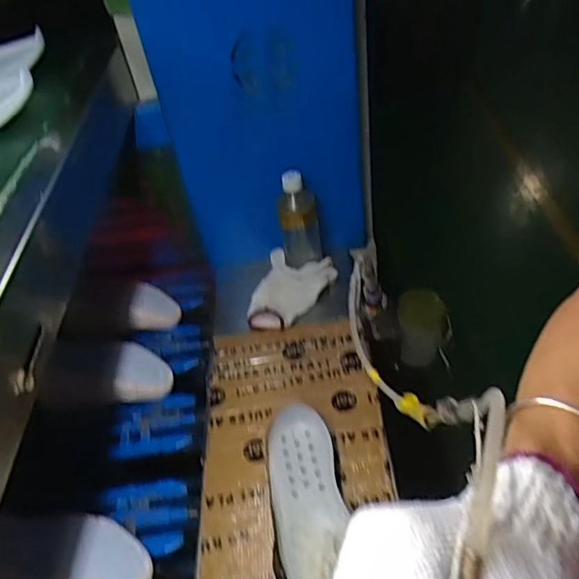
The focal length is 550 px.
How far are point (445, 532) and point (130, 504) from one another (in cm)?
59.2

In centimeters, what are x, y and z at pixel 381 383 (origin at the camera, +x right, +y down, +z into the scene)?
(8.9, 9.2, 53.6)

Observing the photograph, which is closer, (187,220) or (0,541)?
(0,541)

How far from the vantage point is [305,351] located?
793 millimetres

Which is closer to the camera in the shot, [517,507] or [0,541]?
[517,507]

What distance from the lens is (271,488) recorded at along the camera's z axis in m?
0.641

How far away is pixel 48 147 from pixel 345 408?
475 mm

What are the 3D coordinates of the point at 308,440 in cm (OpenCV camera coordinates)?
(2.4, 18.6, 67.5)

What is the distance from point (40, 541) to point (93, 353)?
0.865 feet

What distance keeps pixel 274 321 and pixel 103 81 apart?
15.70 inches

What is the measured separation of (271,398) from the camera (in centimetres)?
74.5

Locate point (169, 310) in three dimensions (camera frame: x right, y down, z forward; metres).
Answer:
(-0.194, 0.034, 0.887)

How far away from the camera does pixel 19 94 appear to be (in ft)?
1.826

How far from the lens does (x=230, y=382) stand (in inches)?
30.30

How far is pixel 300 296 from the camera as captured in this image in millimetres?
836

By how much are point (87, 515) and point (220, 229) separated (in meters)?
0.536

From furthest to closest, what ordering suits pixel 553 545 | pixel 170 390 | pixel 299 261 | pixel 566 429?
1. pixel 299 261
2. pixel 170 390
3. pixel 566 429
4. pixel 553 545

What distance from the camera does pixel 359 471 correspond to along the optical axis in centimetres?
65.3

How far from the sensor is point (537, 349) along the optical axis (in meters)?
0.358

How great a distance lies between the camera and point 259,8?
53.6 cm

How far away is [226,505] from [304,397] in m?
0.172

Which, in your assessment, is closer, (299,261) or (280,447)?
(280,447)

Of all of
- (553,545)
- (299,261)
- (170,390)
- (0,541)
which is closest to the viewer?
(553,545)
